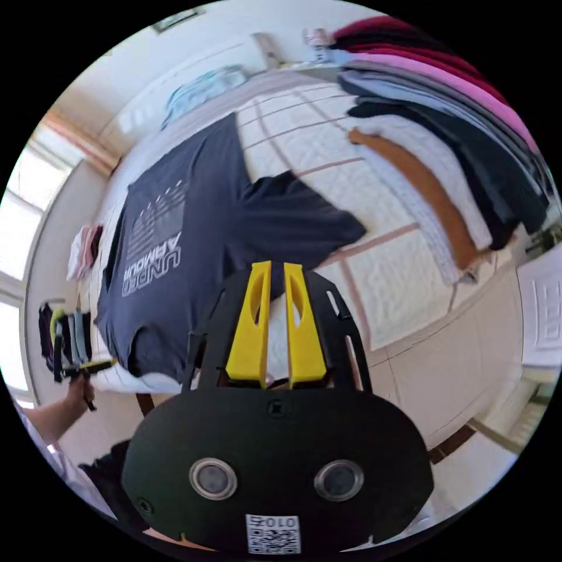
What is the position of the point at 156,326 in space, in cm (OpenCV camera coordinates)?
(-27.5, 8.8, 28.9)

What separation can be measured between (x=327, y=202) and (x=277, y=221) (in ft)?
0.300

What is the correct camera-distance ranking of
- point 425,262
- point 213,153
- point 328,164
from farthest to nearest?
point 213,153 > point 328,164 > point 425,262

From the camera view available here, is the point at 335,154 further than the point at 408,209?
Yes

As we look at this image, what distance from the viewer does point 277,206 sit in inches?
10.52

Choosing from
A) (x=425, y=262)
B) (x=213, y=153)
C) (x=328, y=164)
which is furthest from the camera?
(x=213, y=153)

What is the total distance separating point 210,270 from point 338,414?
286 millimetres

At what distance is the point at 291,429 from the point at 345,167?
1.214ft

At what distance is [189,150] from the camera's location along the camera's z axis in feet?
1.332

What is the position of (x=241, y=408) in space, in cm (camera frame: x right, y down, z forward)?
(-1.3, 4.0, 4.4)

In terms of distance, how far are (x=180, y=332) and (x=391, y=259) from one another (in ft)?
1.263

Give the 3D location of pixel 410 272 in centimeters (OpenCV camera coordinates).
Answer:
(19.2, -2.0, 19.9)

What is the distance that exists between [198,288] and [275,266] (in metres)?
0.150

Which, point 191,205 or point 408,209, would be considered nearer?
point 408,209

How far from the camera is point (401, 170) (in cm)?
17.5

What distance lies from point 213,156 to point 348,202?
1.317 feet

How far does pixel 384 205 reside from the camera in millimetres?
224

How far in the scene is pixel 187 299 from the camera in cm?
28.0

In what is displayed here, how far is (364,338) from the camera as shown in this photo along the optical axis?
0.204 m

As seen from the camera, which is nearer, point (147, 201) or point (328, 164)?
point (328, 164)

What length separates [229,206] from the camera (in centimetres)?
29.4

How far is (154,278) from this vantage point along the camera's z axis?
31.3 centimetres

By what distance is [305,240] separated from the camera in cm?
24.3
